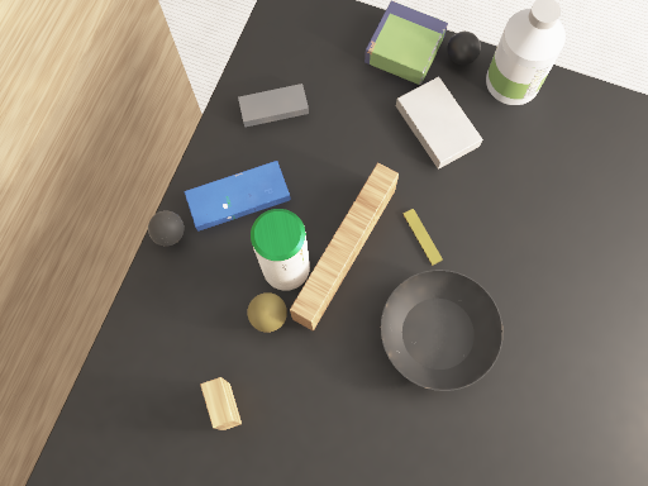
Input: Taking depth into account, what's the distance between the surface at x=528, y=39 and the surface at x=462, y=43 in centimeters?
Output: 11
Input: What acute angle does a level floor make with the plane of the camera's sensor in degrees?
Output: 17
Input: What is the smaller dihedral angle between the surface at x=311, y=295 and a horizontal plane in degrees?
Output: 0
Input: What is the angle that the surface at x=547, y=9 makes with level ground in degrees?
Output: 0
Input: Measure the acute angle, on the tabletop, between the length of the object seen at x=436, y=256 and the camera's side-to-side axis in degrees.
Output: 63
